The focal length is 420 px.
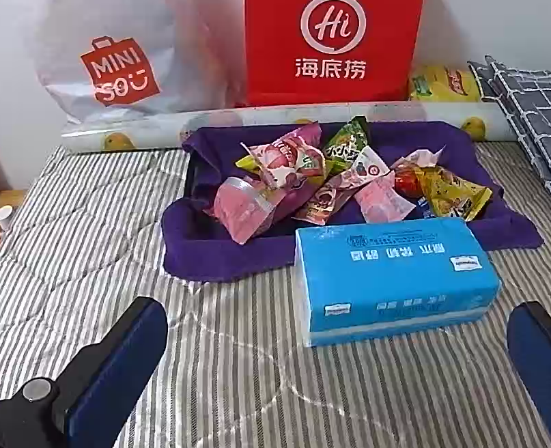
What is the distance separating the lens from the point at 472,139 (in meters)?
0.550

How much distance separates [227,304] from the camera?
0.363m

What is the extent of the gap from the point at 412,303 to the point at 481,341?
8.6cm

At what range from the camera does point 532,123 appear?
468 mm

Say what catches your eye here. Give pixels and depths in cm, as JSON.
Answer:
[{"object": "purple towel", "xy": [207, 253], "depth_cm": 36.6}, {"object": "white Miniso bag", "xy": [104, 28], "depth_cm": 43.9}, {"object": "red paper bag", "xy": [334, 14], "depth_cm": 47.8}, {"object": "blue tissue pack", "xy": [394, 281], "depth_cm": 30.2}]

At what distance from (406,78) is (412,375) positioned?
41.1 cm

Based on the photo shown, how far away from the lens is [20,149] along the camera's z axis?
723 mm

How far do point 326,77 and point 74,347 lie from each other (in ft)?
1.471

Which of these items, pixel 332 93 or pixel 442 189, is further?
pixel 332 93

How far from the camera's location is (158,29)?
452 millimetres

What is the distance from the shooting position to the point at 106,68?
491 mm

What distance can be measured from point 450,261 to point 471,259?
1.9 cm

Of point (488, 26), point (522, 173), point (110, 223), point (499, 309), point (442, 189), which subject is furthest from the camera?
point (488, 26)

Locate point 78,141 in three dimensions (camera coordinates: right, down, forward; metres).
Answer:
(-0.272, -0.104, 0.521)

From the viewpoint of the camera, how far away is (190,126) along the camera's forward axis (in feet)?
1.696

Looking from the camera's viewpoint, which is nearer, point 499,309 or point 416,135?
point 499,309

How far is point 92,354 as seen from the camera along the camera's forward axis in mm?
84

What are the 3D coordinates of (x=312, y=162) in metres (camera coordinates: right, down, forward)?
(0.035, -0.058, 0.392)
